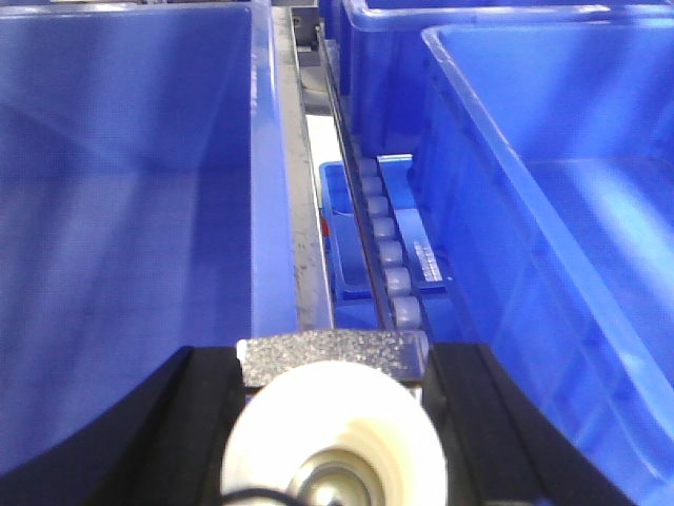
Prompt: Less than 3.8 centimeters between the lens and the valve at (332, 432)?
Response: no

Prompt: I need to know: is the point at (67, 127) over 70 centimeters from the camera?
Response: no

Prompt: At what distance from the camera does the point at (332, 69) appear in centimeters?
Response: 73.0

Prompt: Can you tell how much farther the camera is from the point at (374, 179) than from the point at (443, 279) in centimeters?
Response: 10.3

